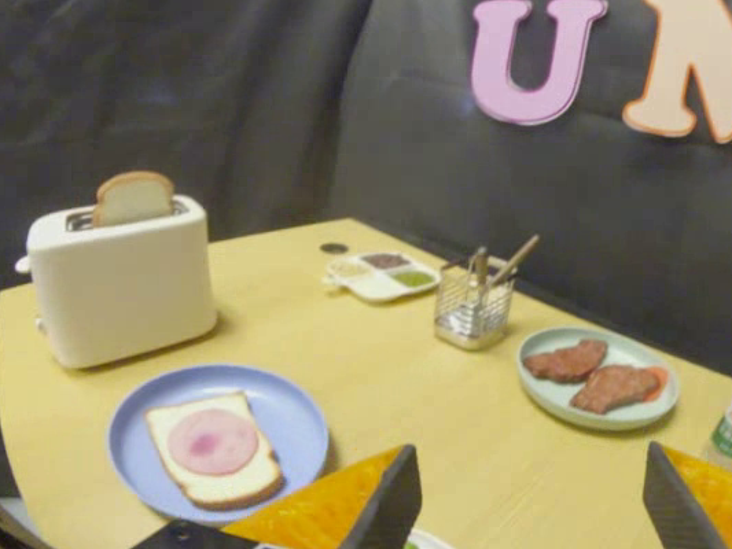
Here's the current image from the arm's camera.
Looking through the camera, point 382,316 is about 64.5 centimeters away.
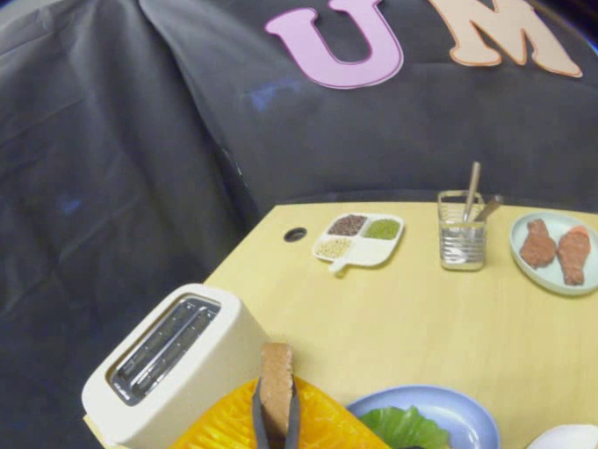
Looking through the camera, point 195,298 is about 28.1 centimeters away.
